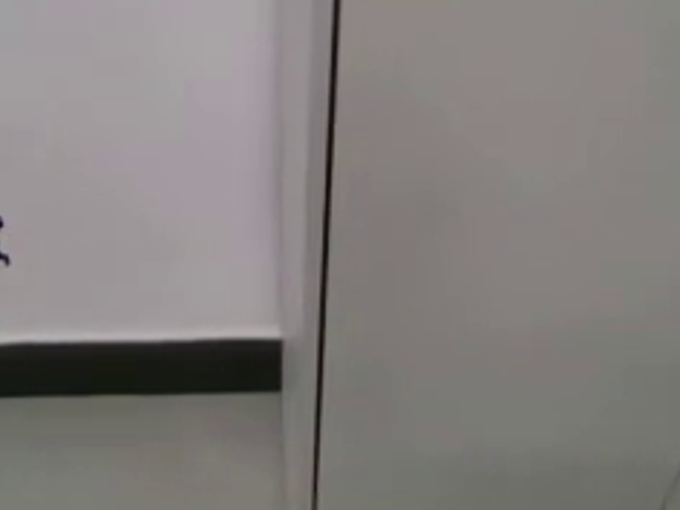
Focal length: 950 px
How much distance separates the camera from the spot at <396, 436>?
49.2 centimetres.
I need the actual distance from the spot at <592, 128> to the spot at <525, 303>, not the on-screen one.
9.6 centimetres.
Give me the range from the camera to the spot at <488, 234>.
40.8 centimetres.
From this vantage point, how far off is the spot at <234, 272>?
69.2 centimetres.
